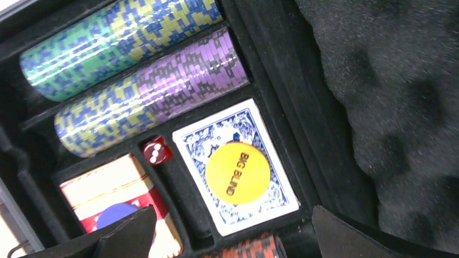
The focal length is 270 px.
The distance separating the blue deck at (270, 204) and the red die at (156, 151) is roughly 3.8 in.
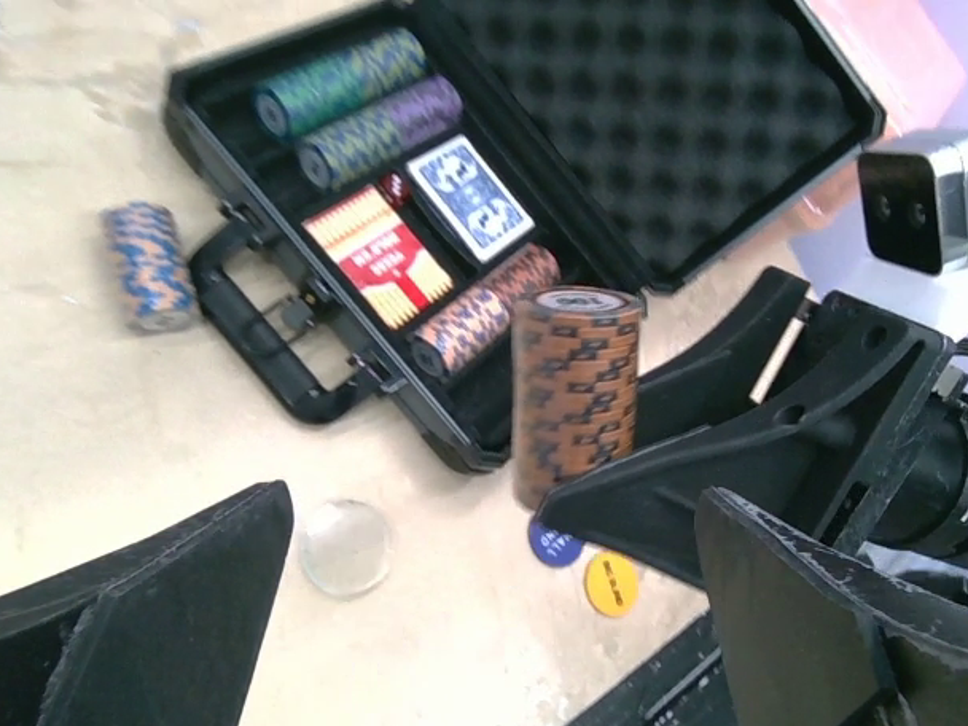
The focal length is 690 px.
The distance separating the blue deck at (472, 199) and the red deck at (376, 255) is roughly 4.1 in.
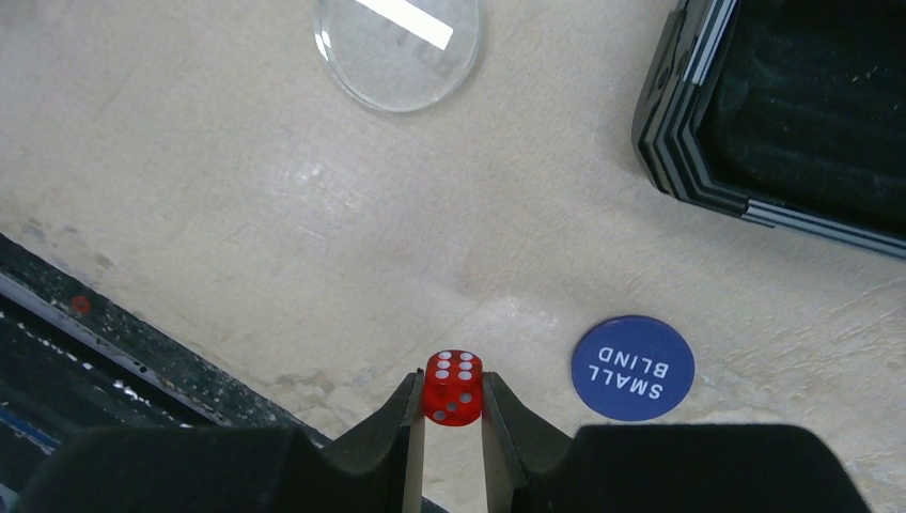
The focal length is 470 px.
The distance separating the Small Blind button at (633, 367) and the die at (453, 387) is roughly 3.9 in.
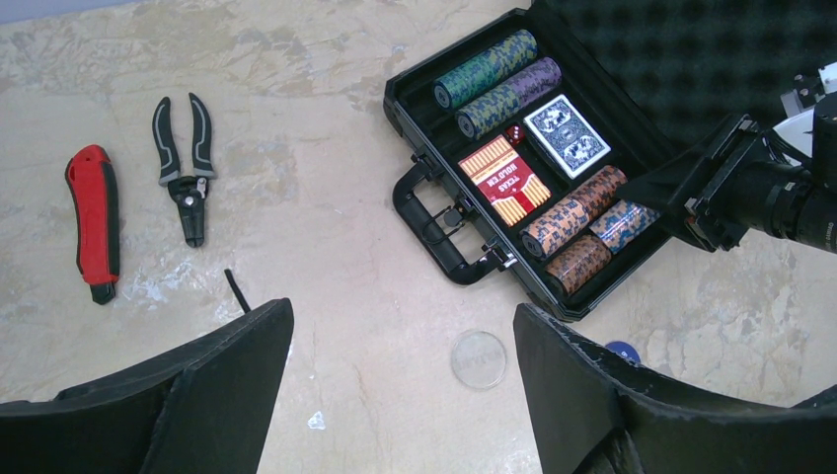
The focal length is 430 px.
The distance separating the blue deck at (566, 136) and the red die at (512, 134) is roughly 2.6 in.
